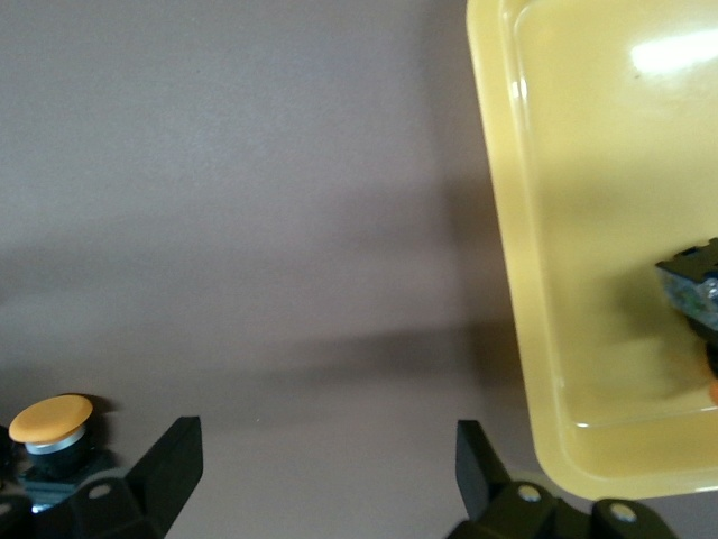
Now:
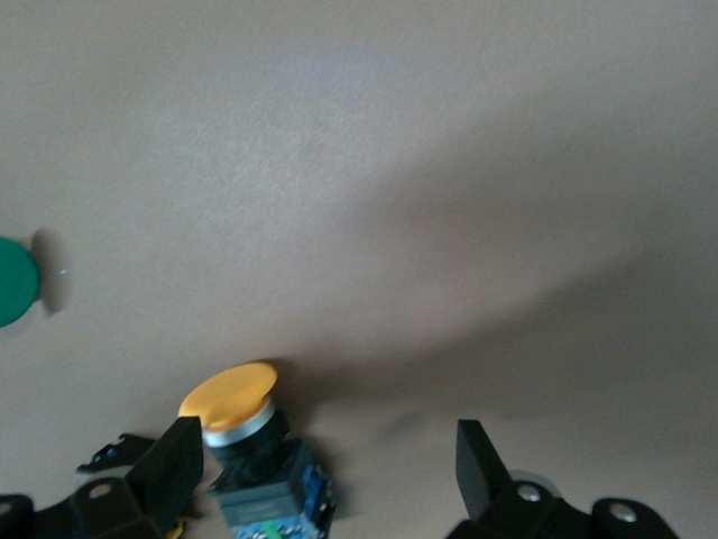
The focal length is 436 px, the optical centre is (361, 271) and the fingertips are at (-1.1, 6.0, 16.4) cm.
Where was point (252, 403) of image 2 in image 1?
[69, 427]
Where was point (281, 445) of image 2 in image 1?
[82, 457]
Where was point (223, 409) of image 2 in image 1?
[47, 429]
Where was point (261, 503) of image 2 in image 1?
[54, 493]
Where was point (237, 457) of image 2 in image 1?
[44, 462]
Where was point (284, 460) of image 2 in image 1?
[81, 467]
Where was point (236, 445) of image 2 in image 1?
[48, 455]
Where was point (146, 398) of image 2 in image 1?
out of view
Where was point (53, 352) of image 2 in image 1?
out of view
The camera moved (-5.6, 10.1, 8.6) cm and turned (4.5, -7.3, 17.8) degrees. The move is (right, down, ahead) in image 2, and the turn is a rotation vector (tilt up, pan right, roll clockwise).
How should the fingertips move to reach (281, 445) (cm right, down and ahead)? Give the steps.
Match in image 1: (82, 457)
Lens distortion: small
With the camera's turn undone = (82, 457) rotated by (-4.5, 7.3, -17.8) degrees = (216, 553)
Shift in y = 553 − 445 = 108 px
Pixels from centre = 553 − 271 = 282 px
Depth = (focal length × move down − pixels from centre × move ahead) ÷ shift = (436 × 10.1 − 282 × 8.6) ÷ 108 = (4403.6 − 2425.2) ÷ 108 = 1978.4 ÷ 108 = 18.3 cm
Right of the camera = (x − centre x) × depth ÷ focal length = (281 − 361) × 18.3 ÷ 436 = -3.4 cm
Down from the camera = (y − centre y) × depth ÷ focal length = (445 − 271) × 18.3 ÷ 436 = 7.3 cm
From the fingertips = (right, down, depth) − fingertips = (-3.4, 7.3, 18.3) − (-1.1, 6.0, 16.4) = (-2.3, 1.3, 1.9) cm
Between the fingers? no
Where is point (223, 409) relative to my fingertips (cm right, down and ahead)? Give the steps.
Match in image 1: (47, 429)
Lens distortion: small
With the camera's turn undone = (47, 429) rotated by (-4.5, 7.3, -17.8) degrees = (178, 534)
Shift in y = 534 − 409 = 125 px
Pixels from centre = 534 − 271 = 263 px
Depth = (focal length × move down − pixels from centre × move ahead) ÷ shift = (436 × 10.1 − 263 × 8.6) ÷ 125 = (4403.6 − 2261.8) ÷ 125 = 2141.8 ÷ 125 = 17.1 cm
Right of the camera = (x − centre x) × depth ÷ focal length = (223 − 361) × 17.1 ÷ 436 = -5.4 cm
Down from the camera = (y − centre y) × depth ÷ focal length = (409 − 271) × 17.1 ÷ 436 = 5.4 cm
From the fingertips = (right, down, depth) − fingertips = (-5.4, 5.4, 17.1) − (-1.1, 6.0, 16.4) = (-4.3, -0.6, 0.7) cm
Between the fingers? maybe
